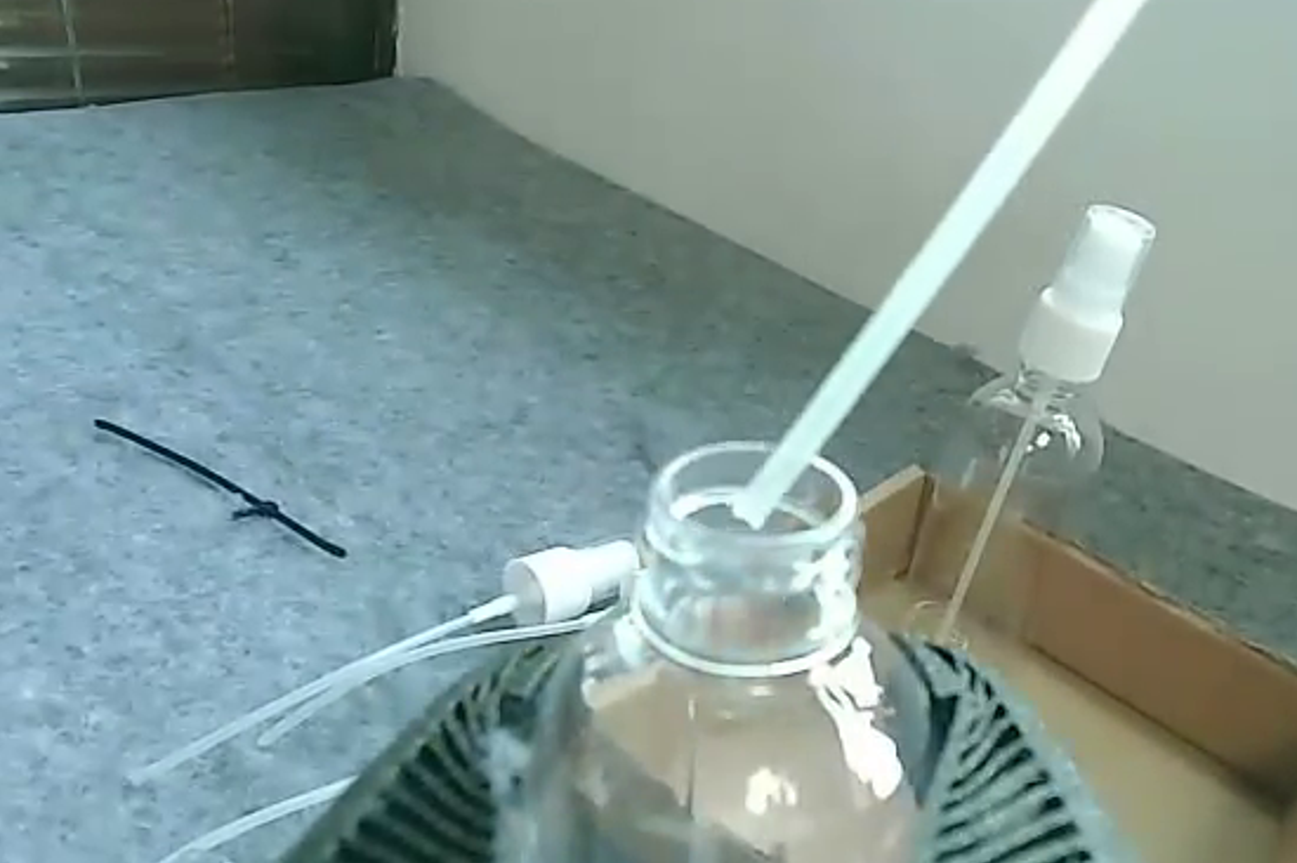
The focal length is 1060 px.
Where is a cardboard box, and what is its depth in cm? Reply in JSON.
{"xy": [1225, 755], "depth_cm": 31.3}
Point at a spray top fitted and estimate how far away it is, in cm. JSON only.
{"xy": [1071, 326], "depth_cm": 26.7}
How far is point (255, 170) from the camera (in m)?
0.550
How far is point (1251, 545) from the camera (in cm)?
42.0
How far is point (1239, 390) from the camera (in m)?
0.444
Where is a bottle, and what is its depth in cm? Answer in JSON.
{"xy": [1036, 418], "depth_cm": 28.3}
